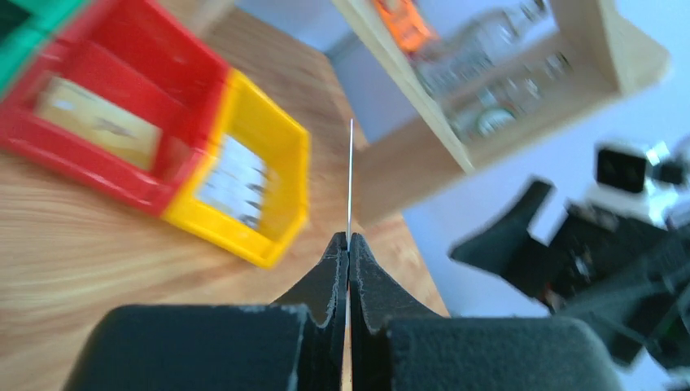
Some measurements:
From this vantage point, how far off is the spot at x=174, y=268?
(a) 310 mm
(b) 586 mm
(a) 310 mm
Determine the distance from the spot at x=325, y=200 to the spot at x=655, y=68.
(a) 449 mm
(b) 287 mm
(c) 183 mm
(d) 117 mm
(a) 449 mm
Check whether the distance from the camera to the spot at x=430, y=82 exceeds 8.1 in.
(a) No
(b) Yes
(b) Yes
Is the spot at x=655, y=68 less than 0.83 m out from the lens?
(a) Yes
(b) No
(a) Yes
